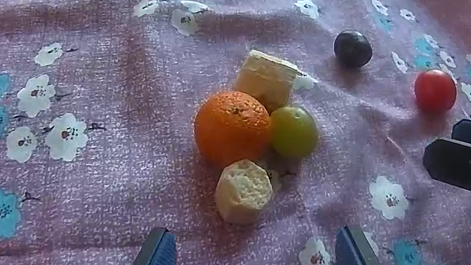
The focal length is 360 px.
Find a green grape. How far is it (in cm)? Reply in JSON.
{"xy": [293, 131], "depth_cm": 18.0}
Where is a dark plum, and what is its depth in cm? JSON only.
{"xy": [352, 48], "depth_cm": 23.8}
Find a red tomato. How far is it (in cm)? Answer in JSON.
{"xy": [435, 90], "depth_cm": 23.1}
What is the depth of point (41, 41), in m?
0.20
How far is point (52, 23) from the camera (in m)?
0.21
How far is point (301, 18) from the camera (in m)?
0.26
